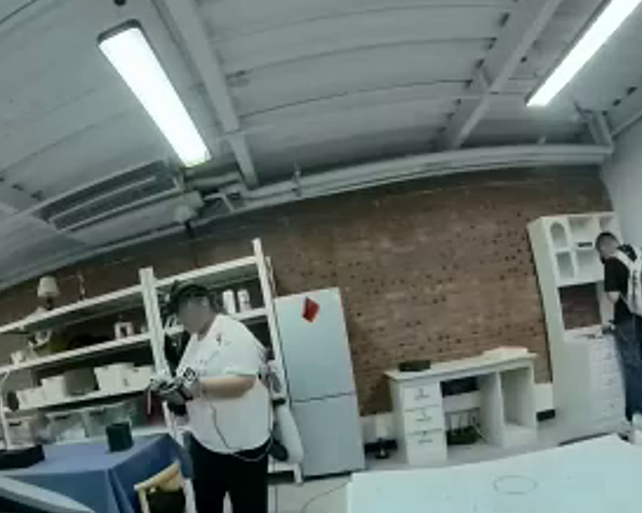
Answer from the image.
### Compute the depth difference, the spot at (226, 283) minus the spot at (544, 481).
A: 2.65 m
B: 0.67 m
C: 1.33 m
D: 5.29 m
A

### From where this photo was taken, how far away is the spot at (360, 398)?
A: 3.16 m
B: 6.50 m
A

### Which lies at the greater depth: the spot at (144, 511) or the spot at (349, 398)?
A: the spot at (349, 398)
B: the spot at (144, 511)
A

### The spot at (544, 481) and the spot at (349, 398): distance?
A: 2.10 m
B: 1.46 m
A

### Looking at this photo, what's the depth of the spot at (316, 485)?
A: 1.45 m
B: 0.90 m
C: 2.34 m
C

